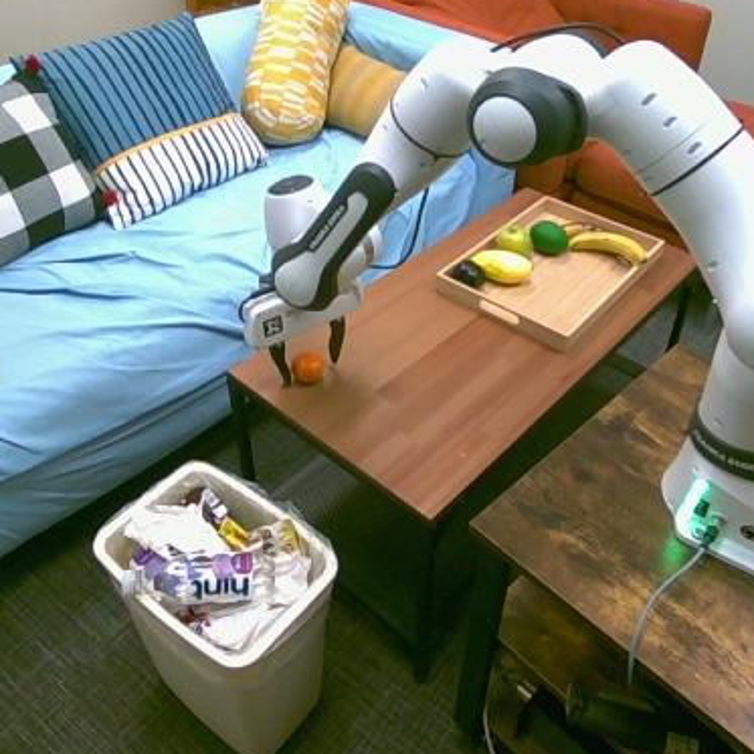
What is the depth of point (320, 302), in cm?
106.0
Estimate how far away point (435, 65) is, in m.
0.897
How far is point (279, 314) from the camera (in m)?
1.223
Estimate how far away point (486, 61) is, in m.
0.883
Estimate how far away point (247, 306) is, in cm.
119.7
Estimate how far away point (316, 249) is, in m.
1.024
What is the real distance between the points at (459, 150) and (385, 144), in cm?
8.9
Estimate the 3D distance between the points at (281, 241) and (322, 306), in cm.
13.6
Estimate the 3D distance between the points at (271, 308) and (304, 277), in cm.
18.1
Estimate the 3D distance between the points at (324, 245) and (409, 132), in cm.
18.5
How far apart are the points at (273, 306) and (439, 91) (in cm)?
46.0
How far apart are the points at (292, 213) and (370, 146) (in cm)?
20.5
